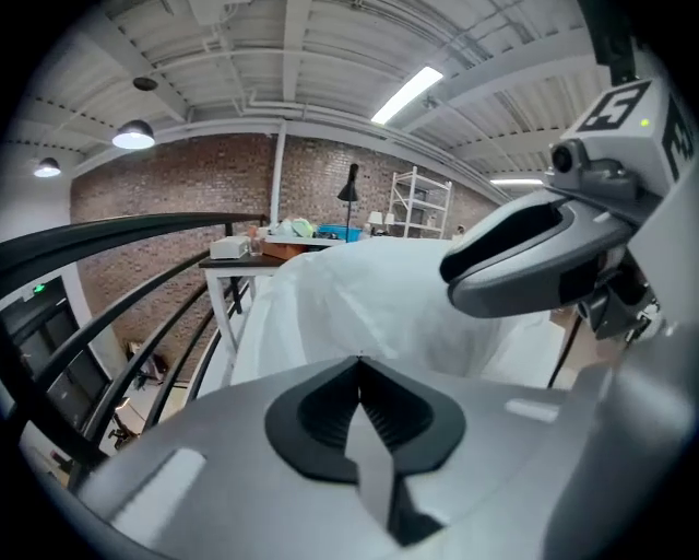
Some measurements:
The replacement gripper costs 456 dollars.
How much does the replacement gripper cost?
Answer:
The replacement gripper costs 456 dollars.
Roughly how far is the point seen at (236,263) from the black lamp seen at (351,187) in the actual scene?
Answer:
2.3ft
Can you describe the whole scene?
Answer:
A large surface draped in white cloth sits in an industrial-looking room with a brick wall and exposed pipes on the ceiling. Beyond the cloth there is a table with assorted items on it and a white shelf, and a black metal railing runs along the left. Another grey robotic device with a black-and-white marker on it is at the right.
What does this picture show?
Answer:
It is a wide fisheye view from a gripper camera, showing a large surface covered in white fabric in a room with brick walls and a white ceiling.
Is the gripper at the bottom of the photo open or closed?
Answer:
The gripper's jaws look closed or nearly closed, with their tips together.
